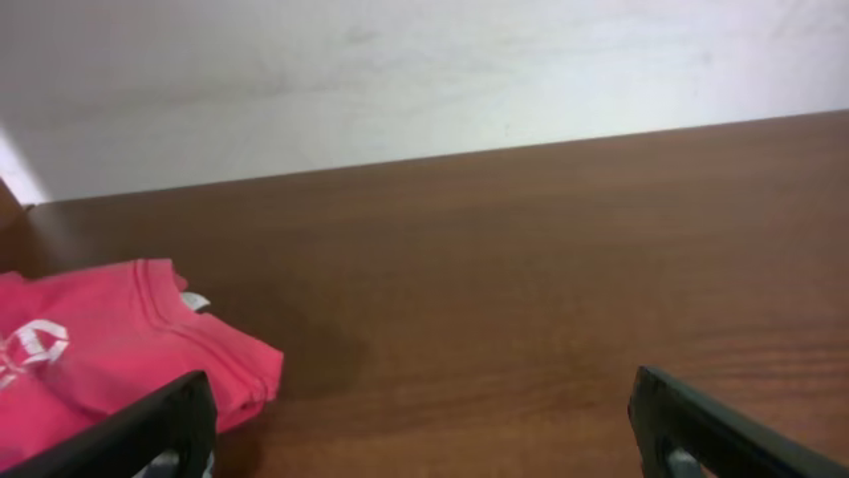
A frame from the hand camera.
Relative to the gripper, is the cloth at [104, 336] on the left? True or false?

true

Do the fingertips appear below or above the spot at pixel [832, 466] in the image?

above

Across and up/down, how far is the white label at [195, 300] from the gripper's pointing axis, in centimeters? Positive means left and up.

[15.9, -9.6]

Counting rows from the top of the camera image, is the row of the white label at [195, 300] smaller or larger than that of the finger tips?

smaller

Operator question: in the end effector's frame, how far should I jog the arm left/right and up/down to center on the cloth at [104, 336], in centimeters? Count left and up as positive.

[19.8, -9.6]

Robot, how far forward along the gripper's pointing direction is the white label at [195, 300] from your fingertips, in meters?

0.177

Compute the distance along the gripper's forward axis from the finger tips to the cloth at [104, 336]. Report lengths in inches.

5.4

